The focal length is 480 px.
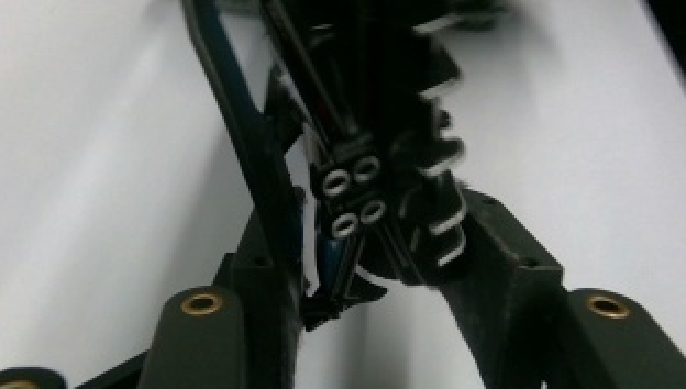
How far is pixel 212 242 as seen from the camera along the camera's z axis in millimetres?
141

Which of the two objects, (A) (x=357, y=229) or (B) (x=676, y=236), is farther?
(B) (x=676, y=236)

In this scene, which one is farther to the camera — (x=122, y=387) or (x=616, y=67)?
(x=616, y=67)

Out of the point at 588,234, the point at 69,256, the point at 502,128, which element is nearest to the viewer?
the point at 69,256

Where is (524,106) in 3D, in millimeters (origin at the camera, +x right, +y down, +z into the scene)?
(71, -35, 190)

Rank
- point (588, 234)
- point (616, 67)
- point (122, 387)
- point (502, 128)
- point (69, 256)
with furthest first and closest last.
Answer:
point (616, 67), point (502, 128), point (588, 234), point (69, 256), point (122, 387)

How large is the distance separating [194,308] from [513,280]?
4.7 centimetres

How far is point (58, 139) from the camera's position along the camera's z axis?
0.16 m

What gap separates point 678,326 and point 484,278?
101mm

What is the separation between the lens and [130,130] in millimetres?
162

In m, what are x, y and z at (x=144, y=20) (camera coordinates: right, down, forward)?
(-0.083, -0.072, 0.195)

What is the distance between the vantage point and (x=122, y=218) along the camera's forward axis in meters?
0.14

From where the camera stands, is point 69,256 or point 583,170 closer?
point 69,256

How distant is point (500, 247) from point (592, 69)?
0.554ft

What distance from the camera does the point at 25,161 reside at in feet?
0.49

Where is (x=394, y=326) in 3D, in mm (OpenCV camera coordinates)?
(14, 36, 132)

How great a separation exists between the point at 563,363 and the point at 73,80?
180 millimetres

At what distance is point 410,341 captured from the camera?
0.13 metres

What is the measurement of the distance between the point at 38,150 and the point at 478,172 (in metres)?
0.15

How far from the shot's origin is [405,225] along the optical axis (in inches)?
3.06

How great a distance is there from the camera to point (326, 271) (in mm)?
82

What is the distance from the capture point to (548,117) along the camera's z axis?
0.19 metres

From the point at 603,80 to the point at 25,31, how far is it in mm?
238
